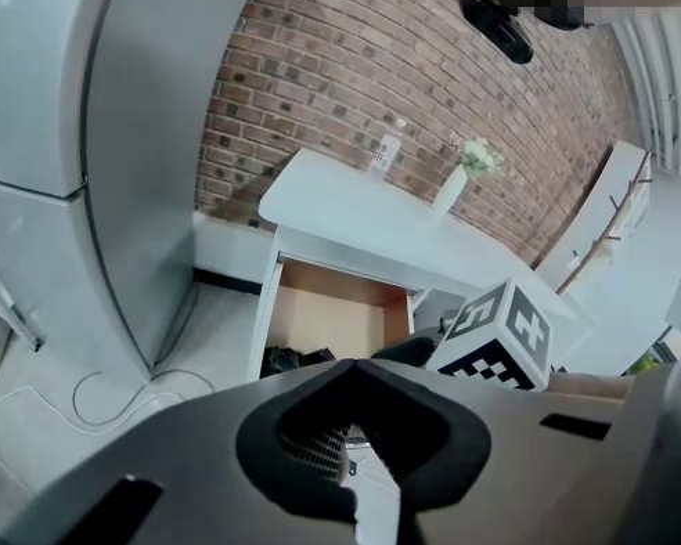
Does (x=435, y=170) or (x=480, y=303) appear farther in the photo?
(x=435, y=170)

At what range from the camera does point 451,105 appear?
1.954ft

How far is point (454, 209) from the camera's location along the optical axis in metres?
0.90

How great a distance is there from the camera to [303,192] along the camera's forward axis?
306 mm

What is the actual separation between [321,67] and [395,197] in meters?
0.50

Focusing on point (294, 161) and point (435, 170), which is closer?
point (294, 161)

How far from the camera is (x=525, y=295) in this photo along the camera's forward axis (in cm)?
13.0

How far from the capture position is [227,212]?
790 mm

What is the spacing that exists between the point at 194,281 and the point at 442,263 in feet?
3.50

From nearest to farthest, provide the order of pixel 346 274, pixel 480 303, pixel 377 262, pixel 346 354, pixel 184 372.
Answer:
pixel 480 303
pixel 377 262
pixel 346 274
pixel 346 354
pixel 184 372

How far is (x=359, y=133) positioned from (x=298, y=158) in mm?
317

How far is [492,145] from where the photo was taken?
701 millimetres

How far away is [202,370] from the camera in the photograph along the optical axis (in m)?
0.67

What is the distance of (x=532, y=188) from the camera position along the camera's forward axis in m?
0.85

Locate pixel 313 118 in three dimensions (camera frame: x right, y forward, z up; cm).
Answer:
(-9.7, 60.5, 52.3)

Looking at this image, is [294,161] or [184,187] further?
[184,187]

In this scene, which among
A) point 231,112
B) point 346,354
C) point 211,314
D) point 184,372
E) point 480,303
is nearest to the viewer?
point 480,303

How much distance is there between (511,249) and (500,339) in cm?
145.0

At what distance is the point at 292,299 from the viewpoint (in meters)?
0.44

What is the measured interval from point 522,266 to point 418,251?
85.0 centimetres

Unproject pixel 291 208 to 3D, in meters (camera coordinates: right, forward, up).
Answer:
(-0.061, 0.246, 0.078)

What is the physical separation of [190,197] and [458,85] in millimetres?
1077

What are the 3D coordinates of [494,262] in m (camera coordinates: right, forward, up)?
(0.487, 0.569, 0.026)
